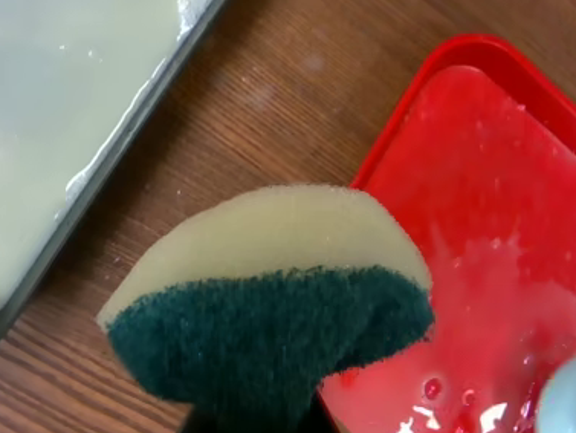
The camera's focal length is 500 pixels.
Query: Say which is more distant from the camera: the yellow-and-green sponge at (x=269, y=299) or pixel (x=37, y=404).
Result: Pixel (x=37, y=404).
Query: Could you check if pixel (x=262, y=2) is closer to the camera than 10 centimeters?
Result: No.
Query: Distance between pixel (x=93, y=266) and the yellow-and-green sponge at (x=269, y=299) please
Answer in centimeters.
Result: About 18.6 centimeters.
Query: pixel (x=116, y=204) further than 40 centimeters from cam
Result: No.
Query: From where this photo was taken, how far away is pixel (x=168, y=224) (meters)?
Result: About 0.240 meters.
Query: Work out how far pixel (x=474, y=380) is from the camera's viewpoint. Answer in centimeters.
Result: About 30.2 centimeters.
